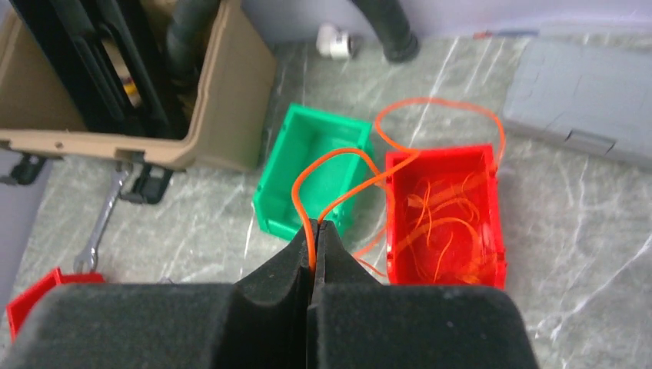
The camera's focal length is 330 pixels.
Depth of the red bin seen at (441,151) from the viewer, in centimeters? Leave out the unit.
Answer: 38.2
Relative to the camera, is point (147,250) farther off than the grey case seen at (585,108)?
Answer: Yes
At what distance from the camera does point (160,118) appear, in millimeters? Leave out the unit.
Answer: 578
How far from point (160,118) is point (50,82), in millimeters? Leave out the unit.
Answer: 222
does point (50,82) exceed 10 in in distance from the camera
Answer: Yes
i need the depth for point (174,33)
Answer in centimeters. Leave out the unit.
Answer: 45.5
